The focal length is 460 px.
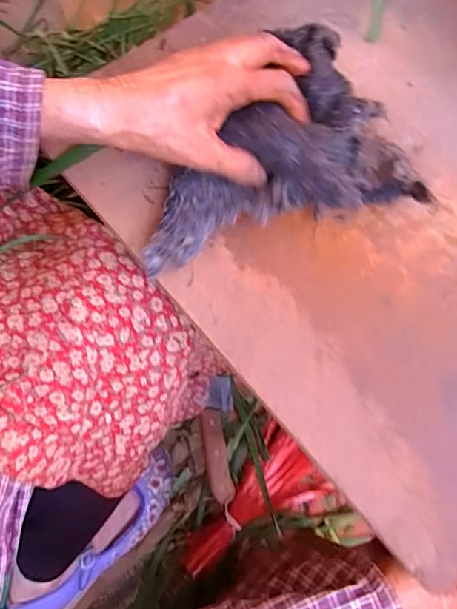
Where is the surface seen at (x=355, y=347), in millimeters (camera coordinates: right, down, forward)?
(87, 29, 327)

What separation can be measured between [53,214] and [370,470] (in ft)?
1.243

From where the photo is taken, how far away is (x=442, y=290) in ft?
1.136

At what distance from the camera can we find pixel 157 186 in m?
0.343

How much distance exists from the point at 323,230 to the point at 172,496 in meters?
0.444

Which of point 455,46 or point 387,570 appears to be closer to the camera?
point 387,570

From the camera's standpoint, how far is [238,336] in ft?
1.044

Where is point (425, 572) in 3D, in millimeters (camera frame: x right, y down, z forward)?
(118, 160, 296)

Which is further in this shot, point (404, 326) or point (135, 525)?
point (135, 525)

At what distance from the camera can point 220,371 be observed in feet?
1.859

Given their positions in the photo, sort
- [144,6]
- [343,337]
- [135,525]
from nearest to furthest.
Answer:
[343,337] → [135,525] → [144,6]

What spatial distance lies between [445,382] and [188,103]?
0.253 m

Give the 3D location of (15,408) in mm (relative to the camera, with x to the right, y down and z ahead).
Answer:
(-148, 71, 322)

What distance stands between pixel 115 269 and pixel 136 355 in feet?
0.230

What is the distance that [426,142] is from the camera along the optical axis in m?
0.384

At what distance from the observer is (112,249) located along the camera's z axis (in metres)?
0.368

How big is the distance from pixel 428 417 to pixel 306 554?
0.476 feet

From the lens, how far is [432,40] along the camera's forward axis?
0.420m

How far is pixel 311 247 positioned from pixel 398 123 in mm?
138

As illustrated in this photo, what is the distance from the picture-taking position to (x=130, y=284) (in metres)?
0.361

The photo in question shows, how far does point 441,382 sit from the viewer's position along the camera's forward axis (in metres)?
0.327

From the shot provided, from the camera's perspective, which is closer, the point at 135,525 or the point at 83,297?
the point at 83,297

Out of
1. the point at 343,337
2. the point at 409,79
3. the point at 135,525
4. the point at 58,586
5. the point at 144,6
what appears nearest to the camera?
the point at 343,337
